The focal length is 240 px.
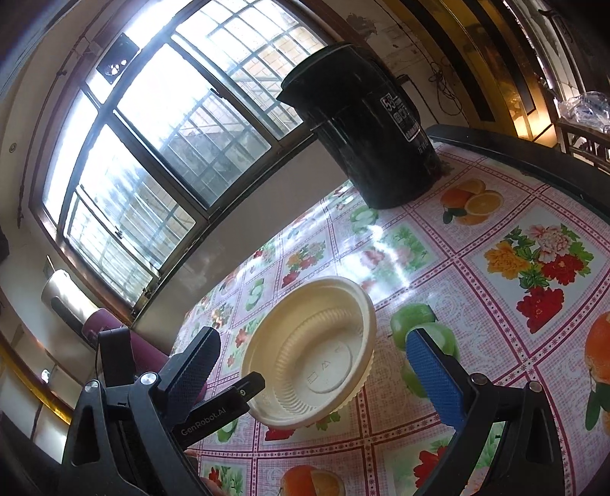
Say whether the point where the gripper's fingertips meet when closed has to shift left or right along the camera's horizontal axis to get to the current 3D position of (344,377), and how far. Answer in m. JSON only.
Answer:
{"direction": "right", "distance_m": 0.028}

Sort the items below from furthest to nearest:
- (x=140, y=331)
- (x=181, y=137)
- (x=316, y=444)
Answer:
(x=140, y=331) > (x=181, y=137) > (x=316, y=444)

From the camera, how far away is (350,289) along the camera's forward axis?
192 millimetres

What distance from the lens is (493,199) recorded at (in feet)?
0.632

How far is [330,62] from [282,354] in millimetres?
344

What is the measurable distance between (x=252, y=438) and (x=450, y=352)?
0.684 ft

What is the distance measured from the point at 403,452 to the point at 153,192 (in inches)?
66.00

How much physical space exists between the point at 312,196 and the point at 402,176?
2.904ft

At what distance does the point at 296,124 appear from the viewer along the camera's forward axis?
1142 mm

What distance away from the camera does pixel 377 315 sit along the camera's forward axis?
21.3cm

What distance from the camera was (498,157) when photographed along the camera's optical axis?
215mm

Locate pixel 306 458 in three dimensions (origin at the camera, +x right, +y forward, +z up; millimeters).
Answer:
(-4, 144, -162)

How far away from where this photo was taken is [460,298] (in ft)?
0.530

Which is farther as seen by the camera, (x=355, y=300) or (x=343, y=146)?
(x=343, y=146)

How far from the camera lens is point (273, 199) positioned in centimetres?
114.2

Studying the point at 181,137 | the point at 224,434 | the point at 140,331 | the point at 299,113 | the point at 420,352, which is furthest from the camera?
the point at 140,331

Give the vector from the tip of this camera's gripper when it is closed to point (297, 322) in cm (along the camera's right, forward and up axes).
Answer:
(-1.6, 11.9, -2.9)

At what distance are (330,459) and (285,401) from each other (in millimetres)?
76

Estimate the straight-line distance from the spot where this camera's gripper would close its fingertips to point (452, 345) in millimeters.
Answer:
106

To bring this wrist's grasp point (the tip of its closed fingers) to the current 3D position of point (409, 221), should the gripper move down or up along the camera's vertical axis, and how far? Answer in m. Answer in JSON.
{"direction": "up", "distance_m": 0.088}

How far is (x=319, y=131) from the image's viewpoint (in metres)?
0.290

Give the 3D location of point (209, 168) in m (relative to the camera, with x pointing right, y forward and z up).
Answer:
(-0.625, 1.260, 0.575)

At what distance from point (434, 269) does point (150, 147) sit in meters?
1.582

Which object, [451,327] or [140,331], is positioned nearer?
[451,327]

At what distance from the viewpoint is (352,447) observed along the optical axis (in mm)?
133

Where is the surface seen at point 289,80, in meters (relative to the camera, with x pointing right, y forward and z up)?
(-0.027, 0.231, 0.231)

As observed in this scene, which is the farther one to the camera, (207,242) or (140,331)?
(140,331)
